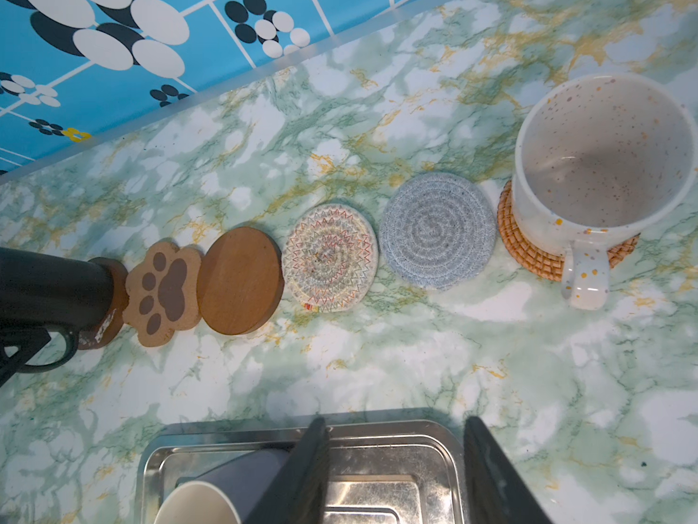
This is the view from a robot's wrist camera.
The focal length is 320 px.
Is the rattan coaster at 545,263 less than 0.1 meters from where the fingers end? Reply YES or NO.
NO
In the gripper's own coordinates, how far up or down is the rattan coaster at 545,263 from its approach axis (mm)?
The TCP, moving up or down in the end effector's frame to center on the rattan coaster at 545,263, needs to go 36 millimeters down.
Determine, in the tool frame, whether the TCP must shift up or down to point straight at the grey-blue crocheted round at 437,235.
In the tool frame, the vertical direction toward the grey-blue crocheted round at 437,235 is down.
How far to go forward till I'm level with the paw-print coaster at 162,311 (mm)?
For the fingertips to be even with the paw-print coaster at 162,311, the arm must advance 241 millimeters.
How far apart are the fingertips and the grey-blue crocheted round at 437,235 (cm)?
Measured from the fingertips, the grey-blue crocheted round at 437,235 is 21.4 centimeters away.
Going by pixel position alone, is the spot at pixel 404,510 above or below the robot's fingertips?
The spot at pixel 404,510 appears below the robot's fingertips in the picture.
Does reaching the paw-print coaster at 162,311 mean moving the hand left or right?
To line up with the paw-print coaster at 162,311, the gripper must shift left.
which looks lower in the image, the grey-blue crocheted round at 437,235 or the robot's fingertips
The robot's fingertips are lower in the image.
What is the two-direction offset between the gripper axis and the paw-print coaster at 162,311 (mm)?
The sideways and vertical offset from the gripper's axis to the paw-print coaster at 162,311 is 266 millimeters left and 134 millimeters down.
